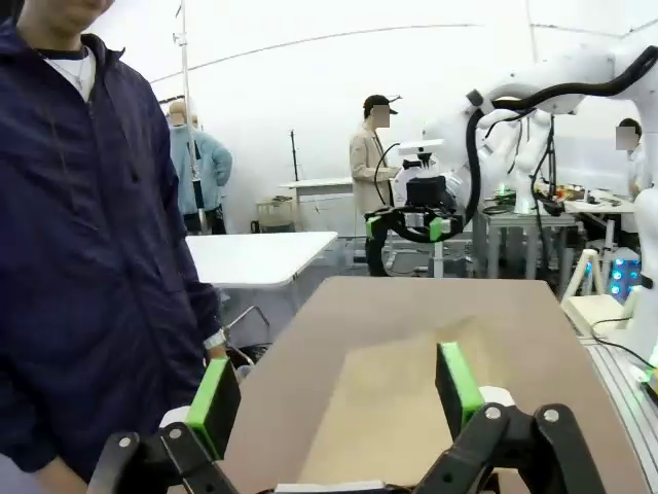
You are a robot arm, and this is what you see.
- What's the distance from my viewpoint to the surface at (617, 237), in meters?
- 2.181 m.
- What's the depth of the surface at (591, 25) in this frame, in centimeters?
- 283.6 cm.
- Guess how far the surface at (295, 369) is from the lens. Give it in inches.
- 24.0 in.
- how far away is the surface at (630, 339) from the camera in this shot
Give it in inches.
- 26.4 in.
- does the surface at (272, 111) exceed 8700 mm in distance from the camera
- No.
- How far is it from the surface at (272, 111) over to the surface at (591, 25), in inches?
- 154.2 in.
